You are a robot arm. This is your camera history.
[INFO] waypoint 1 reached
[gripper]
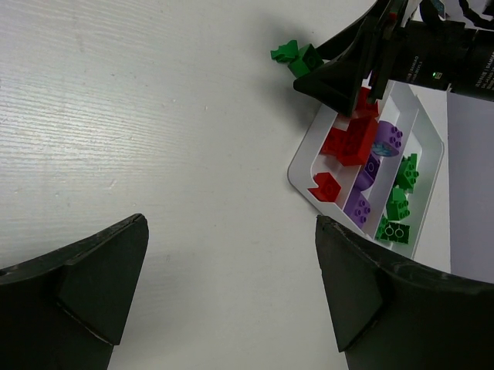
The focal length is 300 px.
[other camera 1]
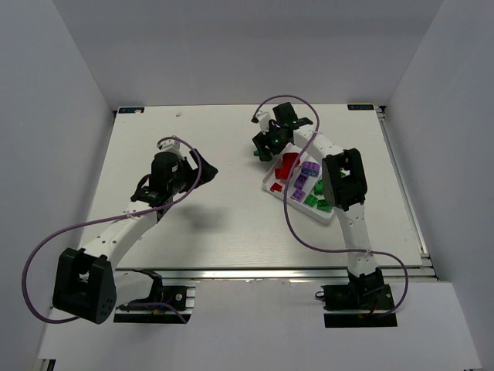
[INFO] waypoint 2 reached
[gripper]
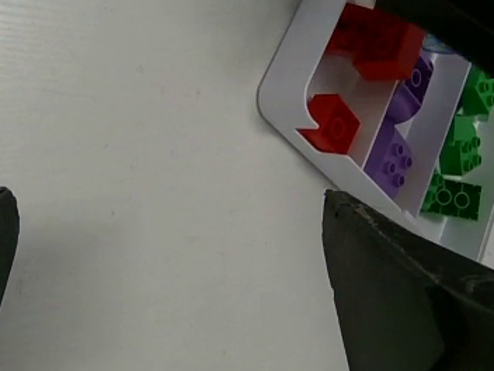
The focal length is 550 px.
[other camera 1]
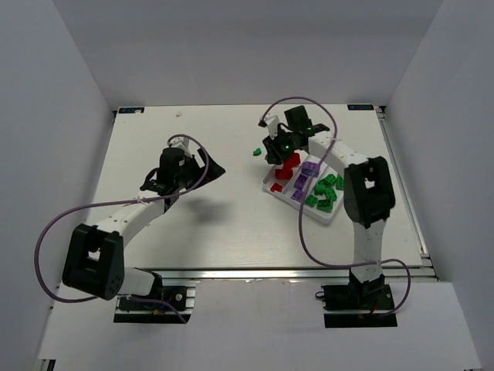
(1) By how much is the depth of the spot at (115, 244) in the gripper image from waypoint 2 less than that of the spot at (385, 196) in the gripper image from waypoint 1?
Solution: 16.5 cm
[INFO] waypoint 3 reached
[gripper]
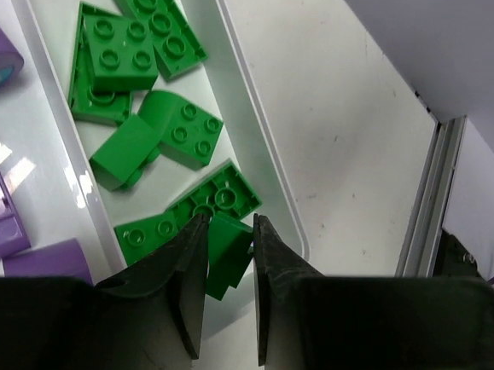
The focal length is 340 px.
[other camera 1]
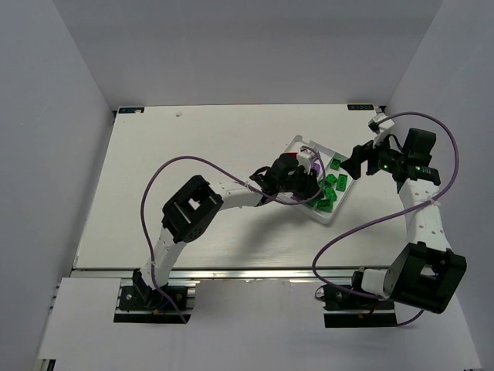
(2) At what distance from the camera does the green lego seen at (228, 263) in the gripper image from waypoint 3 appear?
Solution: 14.8 cm
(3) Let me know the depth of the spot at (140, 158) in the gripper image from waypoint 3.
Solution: 16.6 cm
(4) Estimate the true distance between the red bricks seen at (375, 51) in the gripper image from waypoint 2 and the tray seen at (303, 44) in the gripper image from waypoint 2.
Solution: 5.1 cm
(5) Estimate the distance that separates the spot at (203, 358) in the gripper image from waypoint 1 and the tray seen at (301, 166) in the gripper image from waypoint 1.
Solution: 23.1 cm
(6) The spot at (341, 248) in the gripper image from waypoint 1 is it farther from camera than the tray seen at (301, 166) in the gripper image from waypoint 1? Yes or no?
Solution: No
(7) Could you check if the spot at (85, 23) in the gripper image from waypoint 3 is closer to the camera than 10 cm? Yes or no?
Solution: No
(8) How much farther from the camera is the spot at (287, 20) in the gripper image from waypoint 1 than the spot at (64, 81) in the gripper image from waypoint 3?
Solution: 19.9 cm
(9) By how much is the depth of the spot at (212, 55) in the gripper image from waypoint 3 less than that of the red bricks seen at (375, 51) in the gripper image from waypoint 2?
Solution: 13.0 cm
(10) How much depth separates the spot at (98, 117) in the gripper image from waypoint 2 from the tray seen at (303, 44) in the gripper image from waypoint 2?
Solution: 6.7 cm
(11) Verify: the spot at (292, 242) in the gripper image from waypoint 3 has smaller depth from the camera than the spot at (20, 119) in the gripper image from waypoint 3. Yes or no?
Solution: No
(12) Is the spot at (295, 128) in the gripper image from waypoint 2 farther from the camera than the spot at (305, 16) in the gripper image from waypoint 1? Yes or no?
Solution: No
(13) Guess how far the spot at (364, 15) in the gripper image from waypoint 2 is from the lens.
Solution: 36.3 cm
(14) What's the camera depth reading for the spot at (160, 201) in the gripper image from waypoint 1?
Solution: 27.9 cm
